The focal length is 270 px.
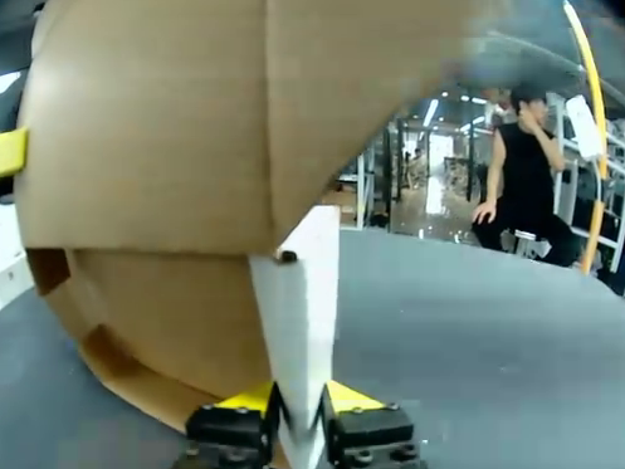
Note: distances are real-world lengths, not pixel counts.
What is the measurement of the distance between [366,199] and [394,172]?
43.1 centimetres

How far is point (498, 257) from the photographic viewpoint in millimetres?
408

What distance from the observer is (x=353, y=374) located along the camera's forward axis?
0.594 ft

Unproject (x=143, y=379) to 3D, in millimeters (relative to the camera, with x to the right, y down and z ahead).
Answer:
(-129, 105, 148)

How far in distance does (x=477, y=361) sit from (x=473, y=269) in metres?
0.216

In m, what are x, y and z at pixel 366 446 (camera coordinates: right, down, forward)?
(0.017, 0.060, 0.056)

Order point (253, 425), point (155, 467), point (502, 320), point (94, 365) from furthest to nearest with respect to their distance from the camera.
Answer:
point (502, 320) → point (94, 365) → point (155, 467) → point (253, 425)

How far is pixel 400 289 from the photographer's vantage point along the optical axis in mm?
307

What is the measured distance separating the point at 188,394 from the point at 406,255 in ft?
1.215

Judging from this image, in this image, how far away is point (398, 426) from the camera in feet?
0.192

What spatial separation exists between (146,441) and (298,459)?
0.375 ft

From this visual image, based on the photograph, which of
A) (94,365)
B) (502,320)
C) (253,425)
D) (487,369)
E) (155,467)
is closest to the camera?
(253,425)

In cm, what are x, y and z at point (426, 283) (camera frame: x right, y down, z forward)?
(15.1, 5.9, 31.8)

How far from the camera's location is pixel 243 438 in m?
0.054

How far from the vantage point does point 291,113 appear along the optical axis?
0.166 feet

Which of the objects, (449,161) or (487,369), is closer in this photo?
(487,369)

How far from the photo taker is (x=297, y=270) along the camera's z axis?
2.57 inches

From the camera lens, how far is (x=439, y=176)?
142.24 inches

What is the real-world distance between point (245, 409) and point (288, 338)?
0.029m

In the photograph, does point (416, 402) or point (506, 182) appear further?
point (506, 182)

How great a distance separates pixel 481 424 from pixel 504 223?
5.044ft

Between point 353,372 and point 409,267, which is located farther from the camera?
point 409,267

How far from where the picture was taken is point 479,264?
374 millimetres
